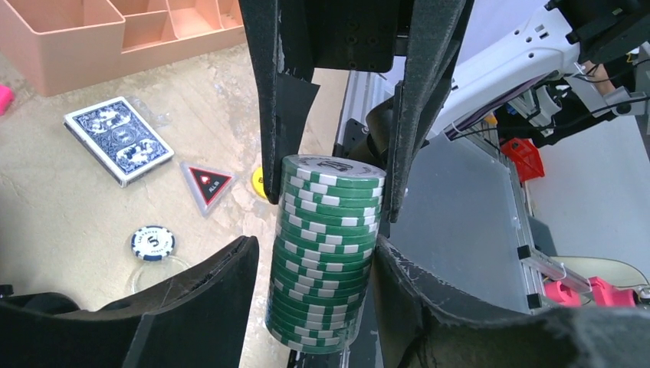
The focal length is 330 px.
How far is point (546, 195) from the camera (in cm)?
235.0
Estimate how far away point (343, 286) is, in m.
0.114
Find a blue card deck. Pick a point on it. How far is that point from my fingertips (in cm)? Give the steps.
Where the fingertips would meet: pixel (312, 243), depth ≈ 14.8 cm
Blue card deck: pixel (106, 126), depth ≈ 35.3 cm
Ahead = object depth - fingertip depth = 35.3 - 14.8 = 20.5 cm
Right of the fingertips ≈ -23.3 cm
Down from the fingertips ≈ -9.1 cm
Straight-line distance = √(ahead² + right² + down²) = √(20.5² + (-23.3)² + (-9.1)²) = 32.3 cm
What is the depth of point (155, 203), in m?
0.365
